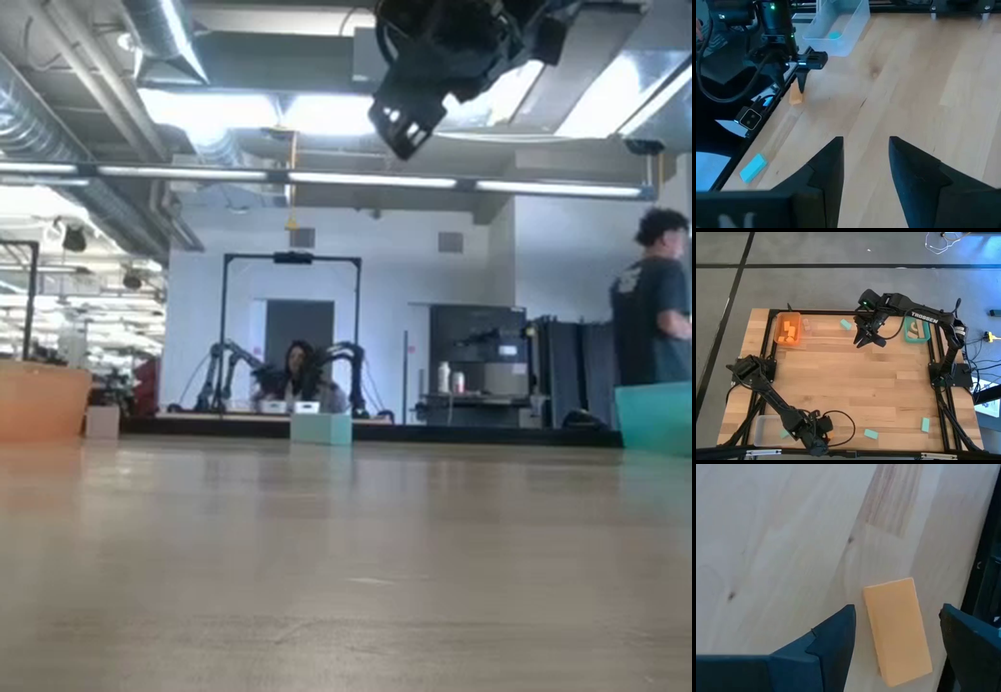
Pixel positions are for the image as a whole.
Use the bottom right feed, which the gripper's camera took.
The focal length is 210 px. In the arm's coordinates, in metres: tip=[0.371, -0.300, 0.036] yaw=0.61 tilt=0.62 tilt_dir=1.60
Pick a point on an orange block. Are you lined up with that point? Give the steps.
Orange block: pixel (897, 630)
Where the gripper would land if it went straight down: (882, 615)
Gap right in the image ≈ 0.010 m
Gap up in the image ≈ -0.010 m
Image right, in the arm's axes = (cos(yaw), sin(yaw)) = (cos(0.61), sin(0.61)) = (0.820, 0.573)
Image up, in the arm's axes = (-sin(yaw), cos(yaw)) = (-0.573, 0.820)
Move = gap right × image right + gap up × image up = 0.010 × (0.820, 0.573) + (-0.010) × (-0.573, 0.820) = (0.014, -0.002) m
Target = tip + move = (0.371, -0.300) + (0.014, -0.002) = (0.385, -0.302) m
Length of the move = √(0.014² + (-0.002)²) = 0.014 m
Lined up (within 0.02 m)? 0.014 < 0.02, so yes
